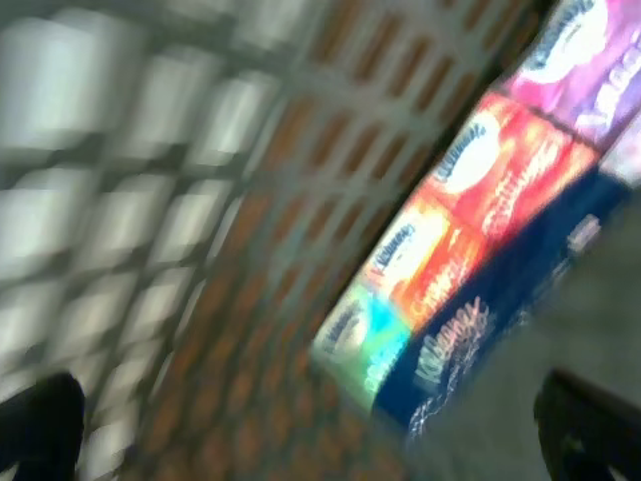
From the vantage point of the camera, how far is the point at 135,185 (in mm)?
119

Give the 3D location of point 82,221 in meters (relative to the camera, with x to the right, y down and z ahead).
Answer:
(-0.063, -0.005, 0.114)

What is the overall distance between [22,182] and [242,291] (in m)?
0.104

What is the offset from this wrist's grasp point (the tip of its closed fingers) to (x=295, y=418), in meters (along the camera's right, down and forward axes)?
(-0.015, 0.069, 0.155)

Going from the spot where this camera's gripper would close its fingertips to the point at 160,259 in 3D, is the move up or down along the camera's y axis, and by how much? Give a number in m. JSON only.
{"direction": "up", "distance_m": 0.028}

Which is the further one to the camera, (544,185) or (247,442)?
(247,442)

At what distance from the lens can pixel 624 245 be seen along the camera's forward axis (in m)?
0.208

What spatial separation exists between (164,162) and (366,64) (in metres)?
0.077

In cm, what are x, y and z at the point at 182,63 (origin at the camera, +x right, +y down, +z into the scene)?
(-3.4, -4.4, 10.7)

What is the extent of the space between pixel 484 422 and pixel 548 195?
0.148 meters

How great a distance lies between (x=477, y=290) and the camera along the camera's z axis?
0.188 metres

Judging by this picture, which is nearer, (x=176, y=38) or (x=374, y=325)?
(x=176, y=38)

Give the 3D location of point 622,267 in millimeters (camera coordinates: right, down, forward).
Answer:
(148, 13, 209)

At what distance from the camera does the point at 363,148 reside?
0.180 metres

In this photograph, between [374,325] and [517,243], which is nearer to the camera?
[517,243]

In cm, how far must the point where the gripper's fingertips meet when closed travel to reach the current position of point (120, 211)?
7.5

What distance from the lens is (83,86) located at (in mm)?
93

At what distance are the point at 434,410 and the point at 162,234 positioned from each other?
0.502 feet

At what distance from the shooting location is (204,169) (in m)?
0.133

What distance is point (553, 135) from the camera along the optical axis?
16.6 centimetres

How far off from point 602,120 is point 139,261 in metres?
0.170

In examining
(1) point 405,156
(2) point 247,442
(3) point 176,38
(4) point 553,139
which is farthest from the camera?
(2) point 247,442

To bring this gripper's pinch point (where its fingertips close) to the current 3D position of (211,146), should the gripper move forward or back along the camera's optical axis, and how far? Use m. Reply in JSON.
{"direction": "forward", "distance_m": 0.034}

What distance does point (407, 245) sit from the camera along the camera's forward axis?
0.670 feet

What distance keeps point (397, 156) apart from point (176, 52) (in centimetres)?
11.6

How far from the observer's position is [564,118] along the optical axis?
0.164 meters

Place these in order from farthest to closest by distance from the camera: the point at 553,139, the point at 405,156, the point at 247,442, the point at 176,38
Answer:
the point at 247,442
the point at 405,156
the point at 553,139
the point at 176,38
